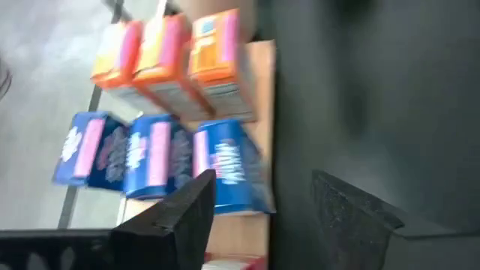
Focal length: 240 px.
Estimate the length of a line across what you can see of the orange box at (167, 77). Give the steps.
Physical size ≈ 12.1 cm
Endpoints: (151, 20), (178, 116)
Size in pixels = √((178 − 151)² + (116 − 20)²) = 100 px
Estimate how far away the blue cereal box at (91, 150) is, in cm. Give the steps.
Physical size ≈ 7.0 cm
Endpoints: (88, 186), (96, 111)
Size in pixels = √((96 − 88)² + (186 − 111)²) = 75 px
Distance from the camera = focal length × physical size ÷ size in pixels = 240 × 7.0 ÷ 75 = 22.4 cm
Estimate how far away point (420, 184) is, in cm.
28.9
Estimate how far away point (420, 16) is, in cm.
35.4
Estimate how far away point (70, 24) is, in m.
1.988
